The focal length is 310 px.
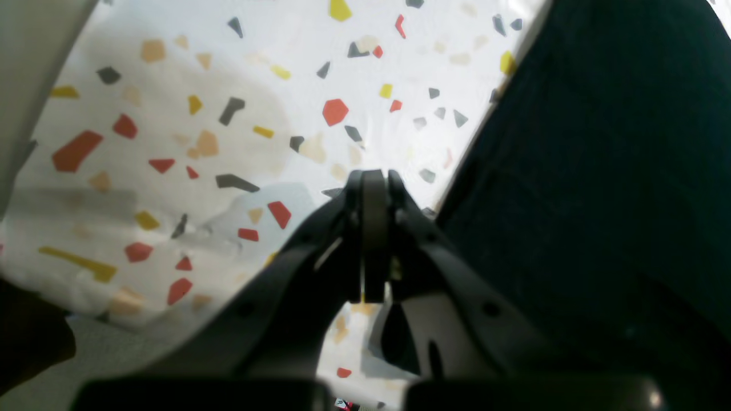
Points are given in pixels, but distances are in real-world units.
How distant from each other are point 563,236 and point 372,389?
15.2 cm

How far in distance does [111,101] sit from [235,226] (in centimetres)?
7.6

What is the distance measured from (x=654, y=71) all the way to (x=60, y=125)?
1.113ft

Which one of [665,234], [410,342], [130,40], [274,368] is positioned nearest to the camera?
[274,368]

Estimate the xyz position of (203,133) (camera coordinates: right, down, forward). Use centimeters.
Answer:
(-8.0, -3.6, 14.6)

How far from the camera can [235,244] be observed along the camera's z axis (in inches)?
6.08

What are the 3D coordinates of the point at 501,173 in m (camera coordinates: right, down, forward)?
(0.078, -0.022, 0.188)

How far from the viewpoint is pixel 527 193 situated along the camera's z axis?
0.193 m

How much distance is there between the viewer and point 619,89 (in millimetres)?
202

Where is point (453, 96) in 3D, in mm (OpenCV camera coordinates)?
(46, -64, 176)

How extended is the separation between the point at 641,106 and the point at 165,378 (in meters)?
0.285

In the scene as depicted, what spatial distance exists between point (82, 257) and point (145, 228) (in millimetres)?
27

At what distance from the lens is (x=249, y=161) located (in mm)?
153

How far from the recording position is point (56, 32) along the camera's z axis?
0.132 meters

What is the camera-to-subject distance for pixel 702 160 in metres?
0.226

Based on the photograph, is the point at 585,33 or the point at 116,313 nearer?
the point at 116,313

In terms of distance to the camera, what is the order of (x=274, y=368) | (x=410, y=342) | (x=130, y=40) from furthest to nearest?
(x=410, y=342), (x=130, y=40), (x=274, y=368)

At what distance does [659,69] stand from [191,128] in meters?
0.295

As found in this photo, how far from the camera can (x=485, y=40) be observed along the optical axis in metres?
0.177

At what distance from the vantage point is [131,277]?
0.142 m

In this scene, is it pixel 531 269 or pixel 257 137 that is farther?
pixel 531 269

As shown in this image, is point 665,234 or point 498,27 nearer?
point 498,27

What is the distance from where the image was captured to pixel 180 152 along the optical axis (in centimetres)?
14.5
